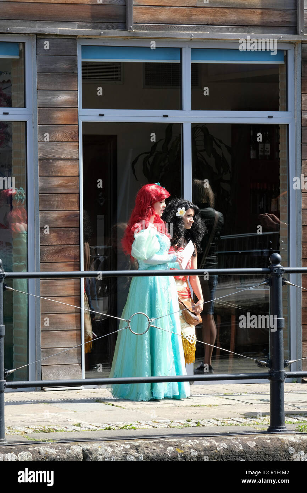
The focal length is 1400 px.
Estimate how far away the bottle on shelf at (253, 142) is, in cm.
1489.8
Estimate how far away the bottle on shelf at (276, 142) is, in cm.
1490.6
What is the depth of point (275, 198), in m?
14.992
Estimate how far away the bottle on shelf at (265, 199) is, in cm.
1495.3
